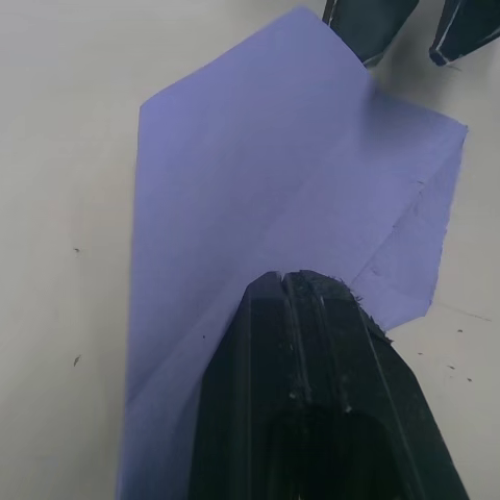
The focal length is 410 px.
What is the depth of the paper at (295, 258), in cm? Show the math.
Physical size: about 7.5 cm
Edges: (133, 249), (436, 267)
Size in the image = sqrt((436 - 133)^2 + (267 - 249)^2) = 304 px
Depth = focal length * physical size / size in the image = 410 * 7.5 / 304 = 10.1 cm
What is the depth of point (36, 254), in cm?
9.9
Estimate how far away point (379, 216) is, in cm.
10.8
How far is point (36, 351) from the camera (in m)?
0.088
